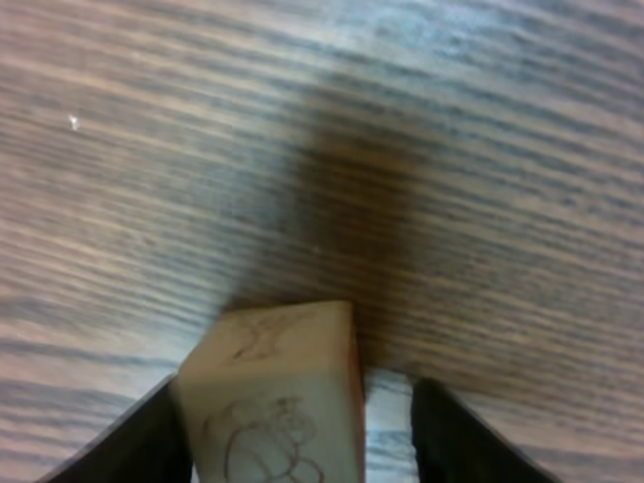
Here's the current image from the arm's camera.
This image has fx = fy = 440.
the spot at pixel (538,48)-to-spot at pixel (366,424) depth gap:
22 millimetres.
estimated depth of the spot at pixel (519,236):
95 millimetres.
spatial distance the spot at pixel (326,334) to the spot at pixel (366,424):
37 millimetres.
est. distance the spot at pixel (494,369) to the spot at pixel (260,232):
63 millimetres.
